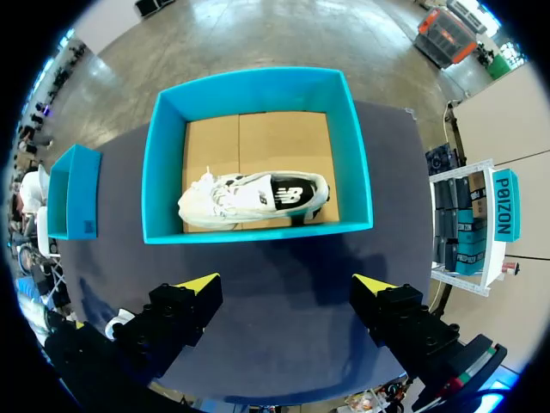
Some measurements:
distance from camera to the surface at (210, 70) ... 121.1 cm
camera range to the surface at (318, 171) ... 39.0 cm
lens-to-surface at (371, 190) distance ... 40.0 cm
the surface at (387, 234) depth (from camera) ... 39.8 cm
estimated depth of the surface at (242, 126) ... 38.4 cm
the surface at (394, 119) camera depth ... 41.5 cm
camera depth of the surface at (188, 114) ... 34.3 cm
